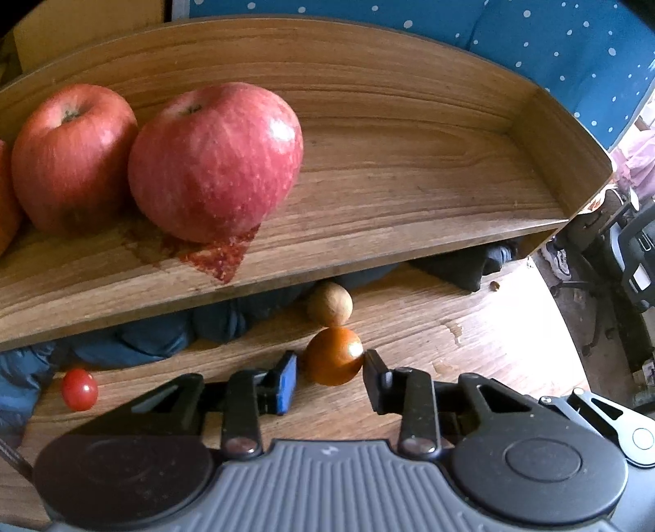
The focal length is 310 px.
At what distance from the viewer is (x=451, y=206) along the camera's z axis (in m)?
0.17

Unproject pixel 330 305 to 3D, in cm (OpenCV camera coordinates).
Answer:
(0.0, 1.3, 16.9)

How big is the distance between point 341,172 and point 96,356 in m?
0.18

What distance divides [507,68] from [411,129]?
11.6 centimetres

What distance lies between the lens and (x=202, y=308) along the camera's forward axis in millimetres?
147

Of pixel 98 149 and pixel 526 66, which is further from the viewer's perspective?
pixel 526 66

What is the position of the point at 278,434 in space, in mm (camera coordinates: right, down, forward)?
(-30, 86, 154)

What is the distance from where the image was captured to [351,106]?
6.71 inches

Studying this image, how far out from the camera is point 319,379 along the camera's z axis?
147 millimetres

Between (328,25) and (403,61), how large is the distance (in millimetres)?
56

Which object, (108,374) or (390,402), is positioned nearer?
(390,402)

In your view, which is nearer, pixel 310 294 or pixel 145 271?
pixel 145 271

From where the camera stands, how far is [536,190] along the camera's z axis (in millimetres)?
200

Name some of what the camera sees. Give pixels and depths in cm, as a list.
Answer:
- small orange (334, 357): 14.3 cm

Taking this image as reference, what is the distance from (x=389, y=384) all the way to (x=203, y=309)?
10.0 centimetres

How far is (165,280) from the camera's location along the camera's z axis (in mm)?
112

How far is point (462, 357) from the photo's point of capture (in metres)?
0.20

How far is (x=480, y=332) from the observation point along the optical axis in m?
0.21
